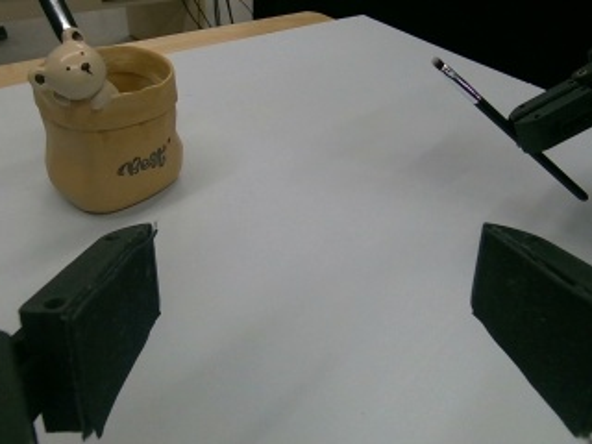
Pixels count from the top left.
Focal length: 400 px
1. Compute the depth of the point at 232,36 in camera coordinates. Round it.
around 55 centimetres
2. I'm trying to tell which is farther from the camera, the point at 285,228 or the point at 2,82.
the point at 2,82
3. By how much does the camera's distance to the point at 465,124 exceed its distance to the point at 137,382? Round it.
around 23 centimetres
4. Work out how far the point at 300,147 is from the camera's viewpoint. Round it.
around 34 centimetres
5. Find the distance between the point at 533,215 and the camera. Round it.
around 32 centimetres
